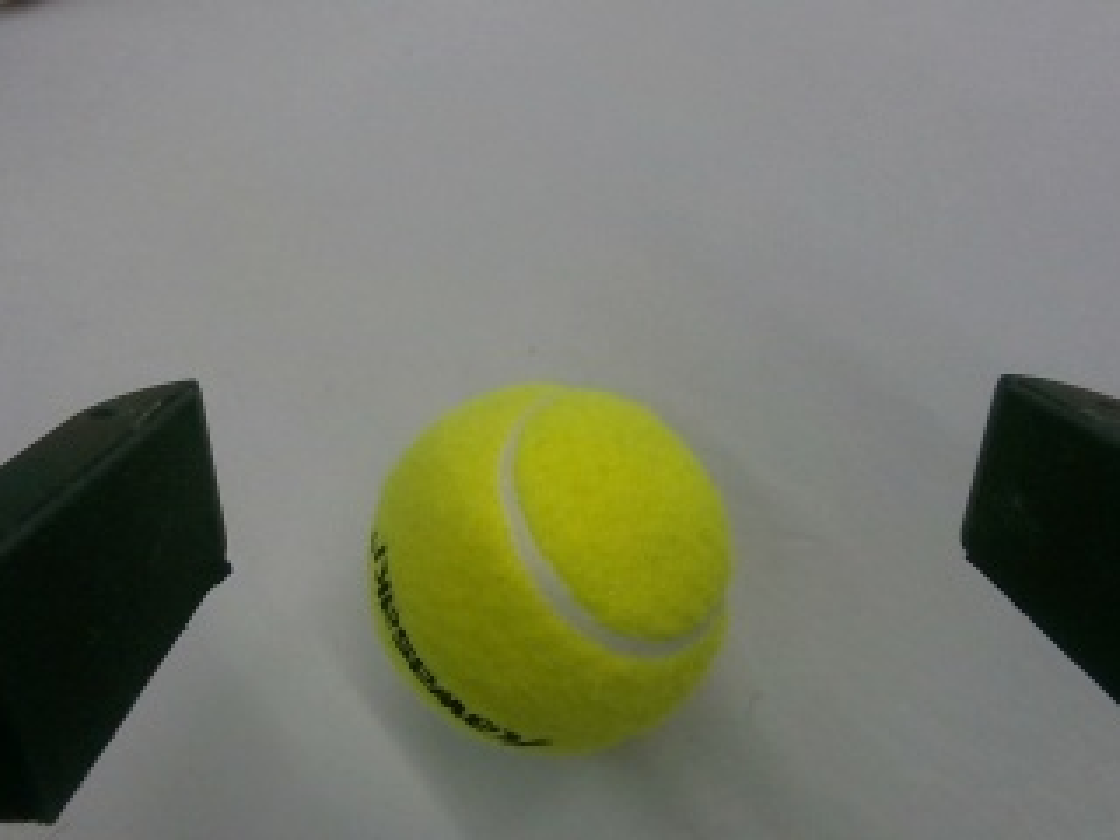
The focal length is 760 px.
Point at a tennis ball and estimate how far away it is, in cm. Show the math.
Pixel: (551, 540)
Endpoints: (551, 386), (551, 750)
Size in pixels = 750 − 386 = 364 px
Actual size ≈ 6.0 cm
Depth = focal length × actual size ÷ size in pixels = 760 × 6.0 ÷ 364 = 12.5 cm
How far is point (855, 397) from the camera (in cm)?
19.4
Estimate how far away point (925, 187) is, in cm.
22.8
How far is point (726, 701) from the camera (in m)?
0.160
